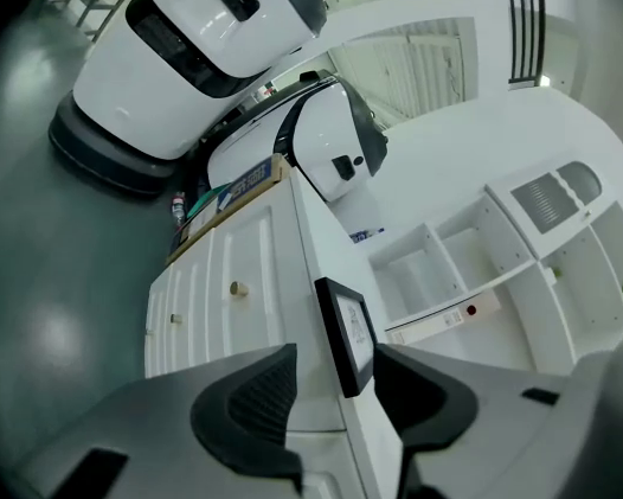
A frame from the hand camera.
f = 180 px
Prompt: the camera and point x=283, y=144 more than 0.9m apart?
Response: No

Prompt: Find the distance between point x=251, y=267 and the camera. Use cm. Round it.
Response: Approximately 28cm.

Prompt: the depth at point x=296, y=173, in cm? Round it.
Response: Somewhere near 31cm.

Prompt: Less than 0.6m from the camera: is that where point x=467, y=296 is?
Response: Yes

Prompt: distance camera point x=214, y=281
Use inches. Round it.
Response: That's 12in.

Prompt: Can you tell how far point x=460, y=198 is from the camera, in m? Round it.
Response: It's about 0.46m away.

